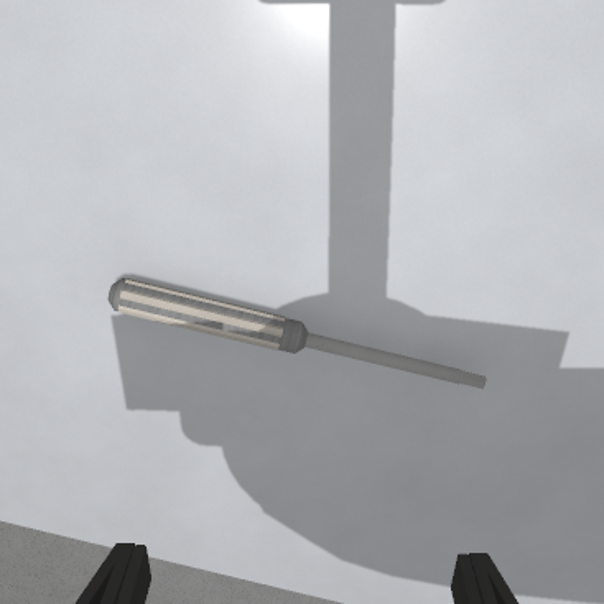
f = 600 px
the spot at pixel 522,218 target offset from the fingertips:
0.076 metres right; 0.030 metres up; 0.122 metres forward
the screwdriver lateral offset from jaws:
0.018 metres left
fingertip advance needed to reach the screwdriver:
0.112 metres
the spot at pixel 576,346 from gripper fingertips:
0.164 metres
